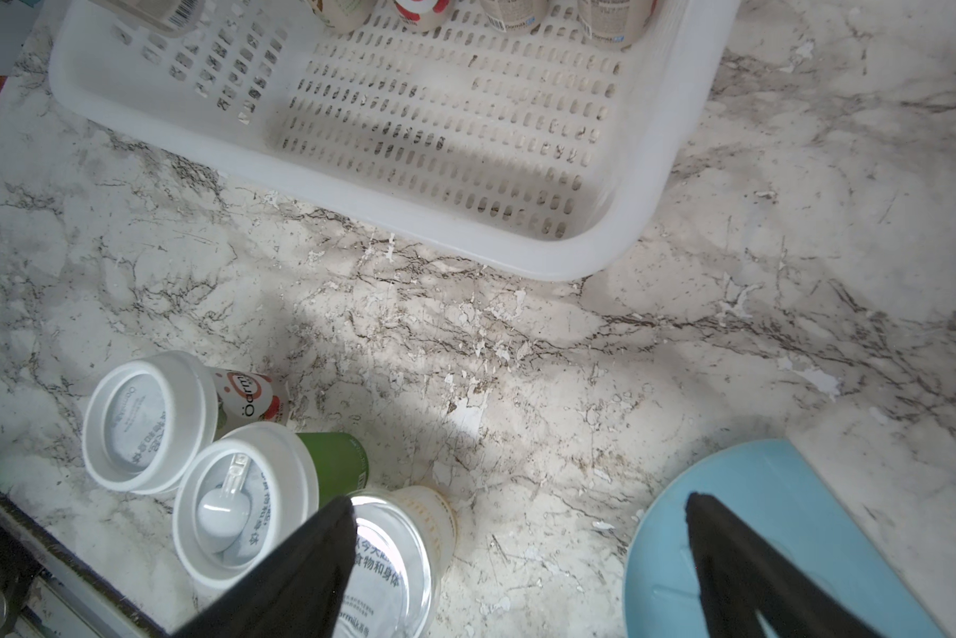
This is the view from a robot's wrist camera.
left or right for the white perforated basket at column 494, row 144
The white perforated basket is positioned to the gripper's left.
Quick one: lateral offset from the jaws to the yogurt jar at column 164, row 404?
The lateral move that lines the hand up with the yogurt jar at column 164, row 404 is 183 millimeters to the left.
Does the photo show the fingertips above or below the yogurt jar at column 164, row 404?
The fingertips appear below the yogurt jar at column 164, row 404 in the photo.
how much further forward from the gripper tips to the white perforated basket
Moving straight along its axis, the tool tip reaches the level of the white perforated basket after 214 millimeters.
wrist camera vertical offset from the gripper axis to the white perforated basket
Relative to where the jaws point in the wrist view, the white perforated basket is 76 millimeters up.
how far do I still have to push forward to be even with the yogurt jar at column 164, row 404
Moving straight along its axis, the tool tip reaches the level of the yogurt jar at column 164, row 404 after 84 millimeters.
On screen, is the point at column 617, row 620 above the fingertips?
No.
